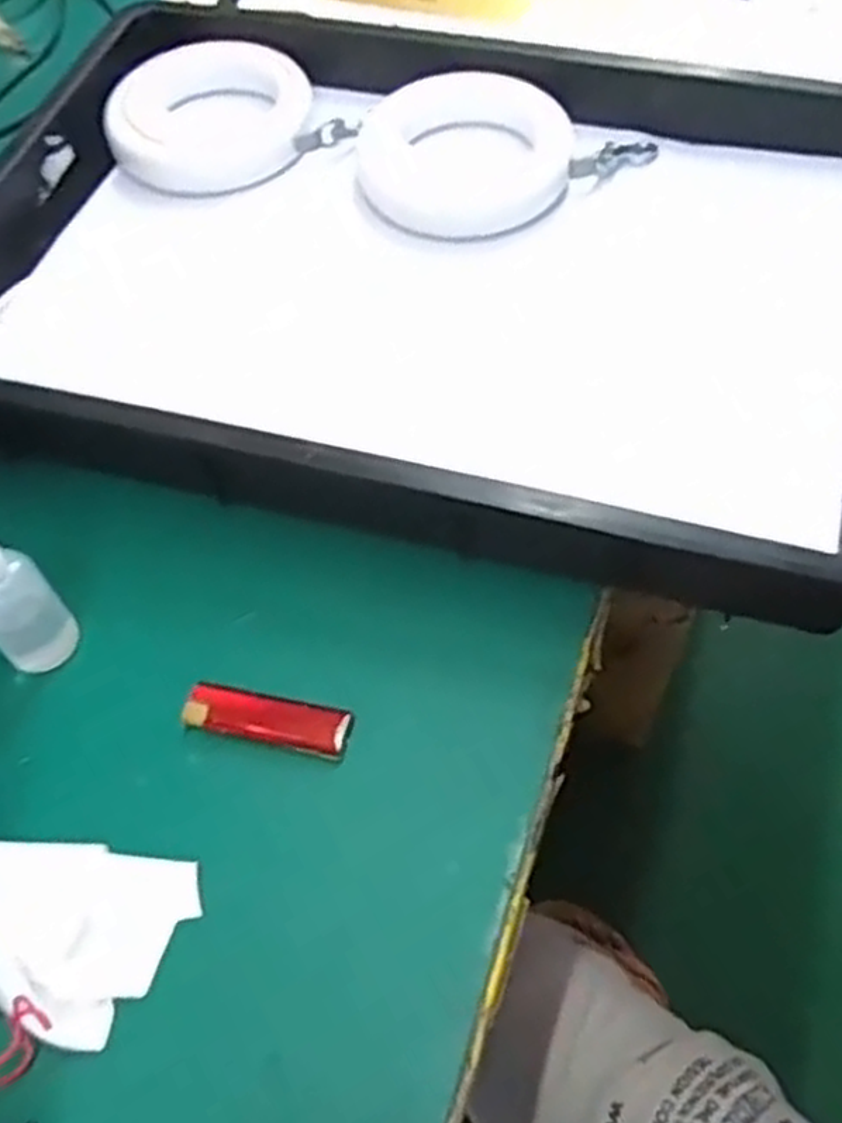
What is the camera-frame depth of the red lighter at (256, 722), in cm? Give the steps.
Edges: (186, 701), (348, 738)
Real size across the line of sight ≈ 8.0 cm
Apparent size = √((348 - 186)² + (738 - 701)²) = 166 px
Focal length ≈ 980 px
Distance from the camera = focal length × real size / apparent size = 980 × 8.0 / 166 = 47.2 cm
